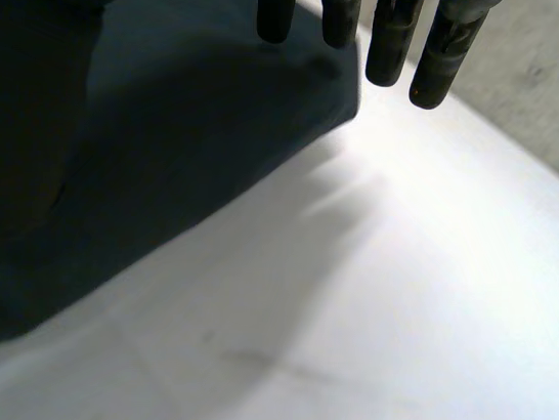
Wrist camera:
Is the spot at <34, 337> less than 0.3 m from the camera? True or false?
true
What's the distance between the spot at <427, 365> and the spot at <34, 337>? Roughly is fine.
around 0.15 m
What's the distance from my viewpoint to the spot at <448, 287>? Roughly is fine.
around 0.22 m
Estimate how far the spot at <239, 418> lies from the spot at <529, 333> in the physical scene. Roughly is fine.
around 0.18 m
